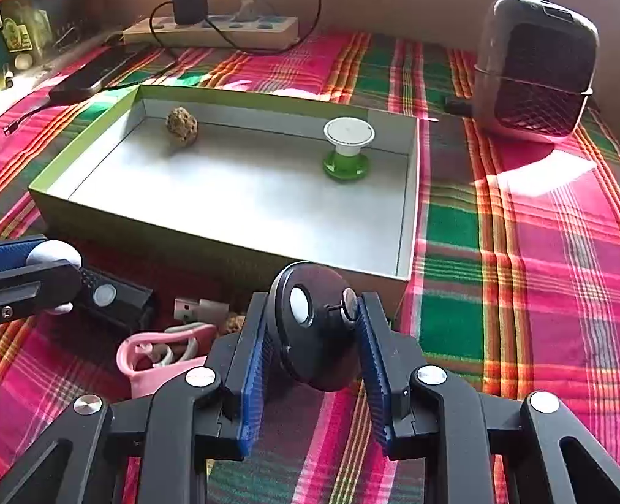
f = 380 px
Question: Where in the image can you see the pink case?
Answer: <157, 360>

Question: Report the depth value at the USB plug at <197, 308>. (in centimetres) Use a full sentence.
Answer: The USB plug at <197, 308> appears at a camera distance of 17.4 centimeters.

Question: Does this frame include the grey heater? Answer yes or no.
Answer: yes

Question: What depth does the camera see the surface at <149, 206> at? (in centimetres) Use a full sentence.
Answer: The surface at <149, 206> lies at roughly 24.0 centimeters from the camera.

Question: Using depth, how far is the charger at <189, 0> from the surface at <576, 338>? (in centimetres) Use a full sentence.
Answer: Going straight from the charger at <189, 0> to the surface at <576, 338> covers 56.0 centimeters.

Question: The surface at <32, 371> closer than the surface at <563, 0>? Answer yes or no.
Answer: yes

